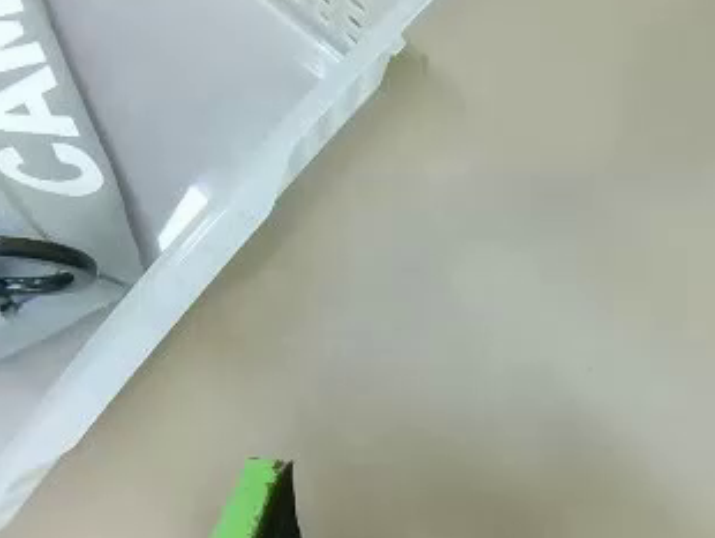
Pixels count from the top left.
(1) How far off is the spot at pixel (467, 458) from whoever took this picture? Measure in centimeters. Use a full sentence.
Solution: From where the picture was taken, the spot at pixel (467, 458) is about 25.3 cm away.
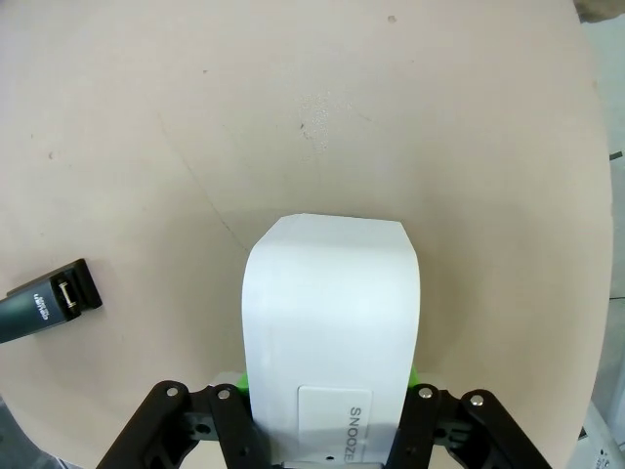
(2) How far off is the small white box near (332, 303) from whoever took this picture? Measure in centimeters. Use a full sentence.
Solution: From where the picture was taken, the small white box near (332, 303) is about 8.2 cm away.
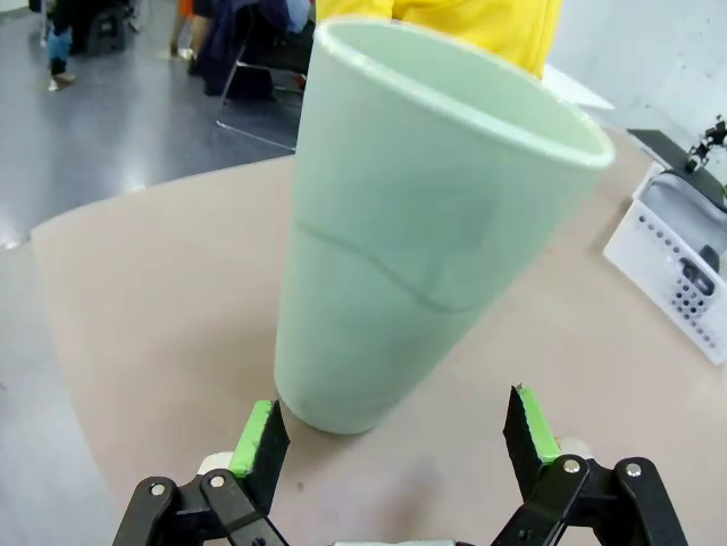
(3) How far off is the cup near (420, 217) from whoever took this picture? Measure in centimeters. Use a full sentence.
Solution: From where the picture was taken, the cup near (420, 217) is about 8.9 cm away.
